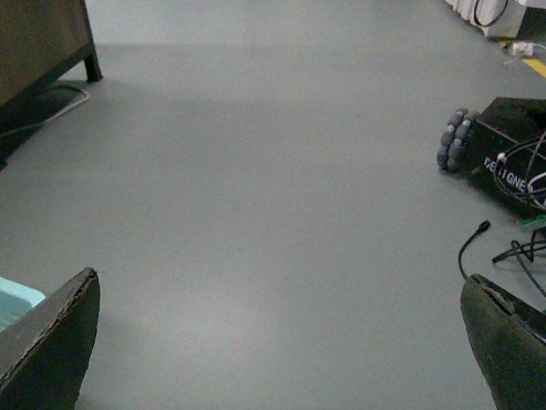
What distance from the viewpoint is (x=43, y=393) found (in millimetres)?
75

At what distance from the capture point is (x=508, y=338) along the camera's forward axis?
8.7 cm

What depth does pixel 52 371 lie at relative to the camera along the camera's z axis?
77mm

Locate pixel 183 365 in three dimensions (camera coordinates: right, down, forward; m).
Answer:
(-0.141, 0.249, 0.687)

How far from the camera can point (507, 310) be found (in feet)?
0.29

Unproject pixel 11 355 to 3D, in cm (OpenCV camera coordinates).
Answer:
(-4.2, 2.4, 6.9)

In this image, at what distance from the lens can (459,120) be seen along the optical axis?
1056mm

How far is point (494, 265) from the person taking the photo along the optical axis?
0.88 metres

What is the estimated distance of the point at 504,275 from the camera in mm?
854

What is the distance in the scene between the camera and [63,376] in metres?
0.08

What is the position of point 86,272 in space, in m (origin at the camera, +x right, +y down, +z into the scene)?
(-0.041, 0.015, 0.094)

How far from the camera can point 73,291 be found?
85 millimetres

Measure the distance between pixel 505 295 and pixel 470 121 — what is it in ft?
3.39
